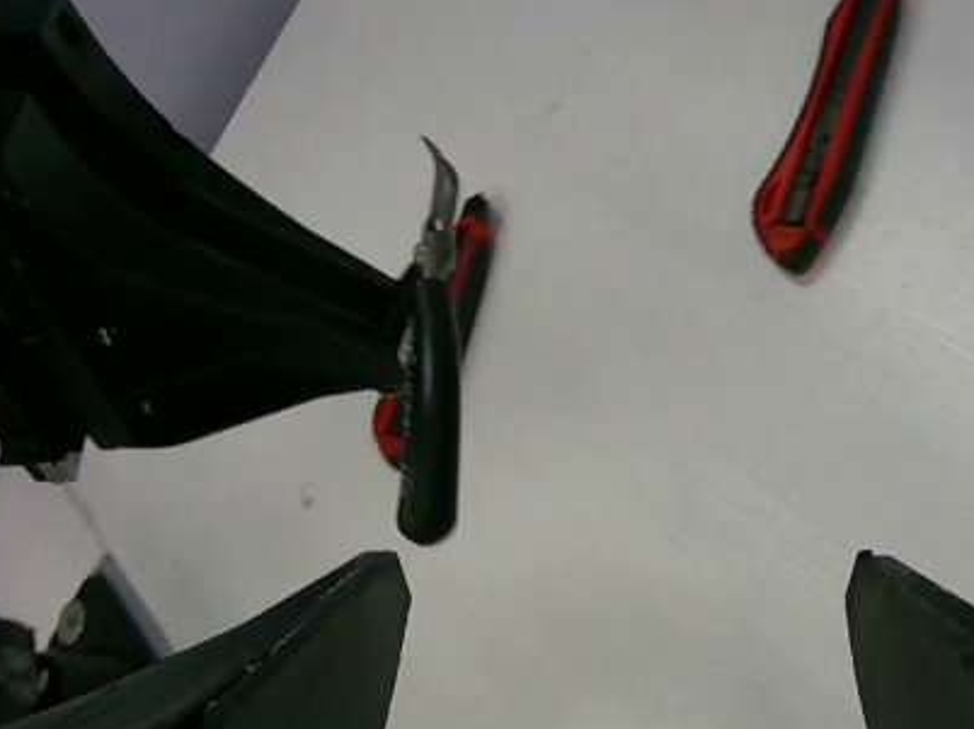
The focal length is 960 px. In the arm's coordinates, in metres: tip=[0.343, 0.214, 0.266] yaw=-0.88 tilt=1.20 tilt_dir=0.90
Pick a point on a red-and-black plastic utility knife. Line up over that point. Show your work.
Red-and-black plastic utility knife: at (800, 202)
Spot straight below the gripper: (949, 666)
Offset right in the image ≈ -0.040 m
Offset up in the image ≈ 0.202 m
Image right, in the arm's axes = (cos(yaw), sin(yaw)) = (cos(-0.88), sin(-0.88)) = (0.637, -0.771)
Image up, in the arm's axes = (-sin(yaw), cos(yaw)) = (0.771, 0.637)
Move = offset right · image right + offset up · image up = -0.040 · (0.637, -0.771) + 0.202 · (0.771, 0.637) = (0.130, 0.160) m
Goal = tip + move = (0.343, 0.214) + (0.130, 0.160) = (0.473, 0.374) m
Length of the move = √(0.130² + 0.160²) = 0.206 m
Lined up before moving (within 0.02 m)? 0.206 ≥ 0.02, so no
